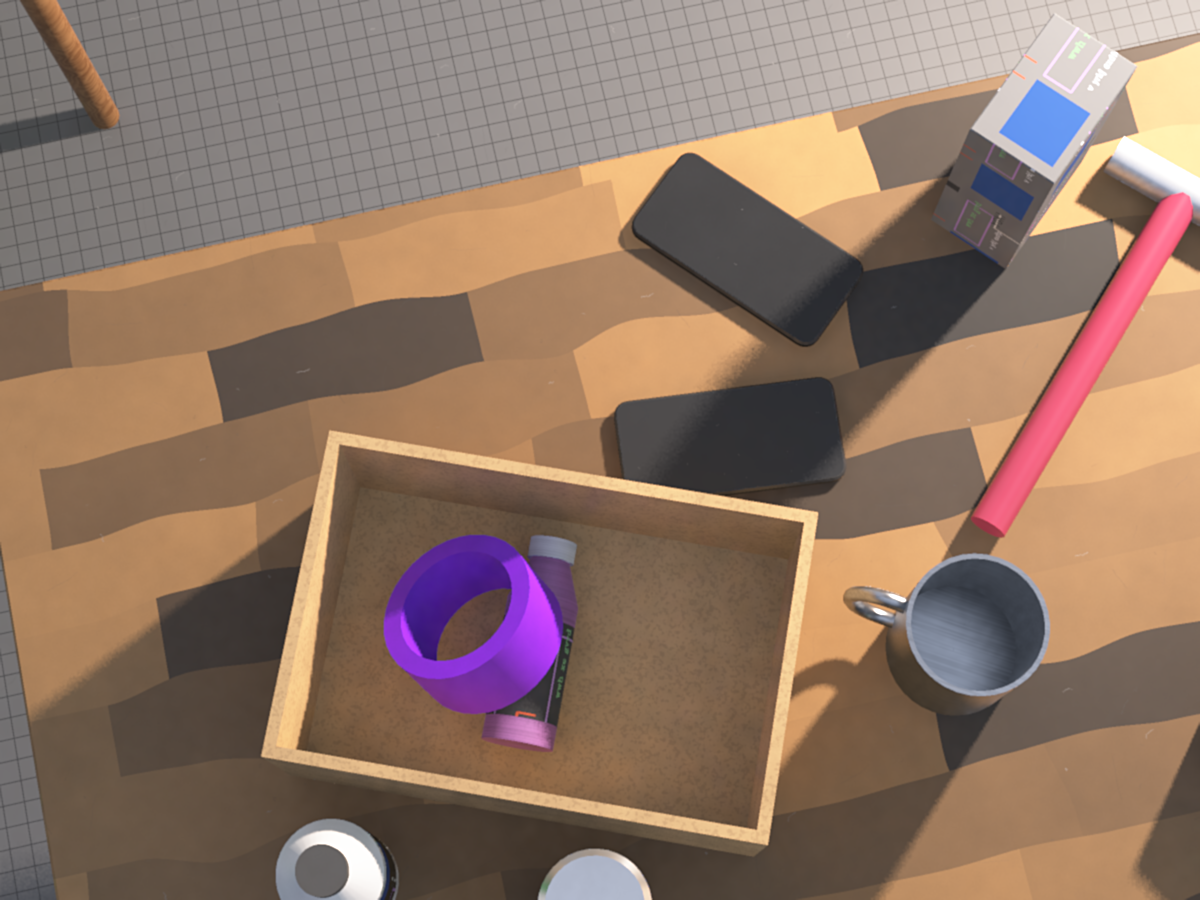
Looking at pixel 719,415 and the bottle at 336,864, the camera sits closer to the bottle at 336,864.
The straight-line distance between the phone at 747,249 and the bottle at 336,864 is 0.5 m.
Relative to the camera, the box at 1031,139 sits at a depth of 1.3 m.
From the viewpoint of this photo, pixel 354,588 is 1.4 m away.
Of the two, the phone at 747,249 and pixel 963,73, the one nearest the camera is the phone at 747,249.
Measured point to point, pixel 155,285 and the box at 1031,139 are 0.6 m apart.
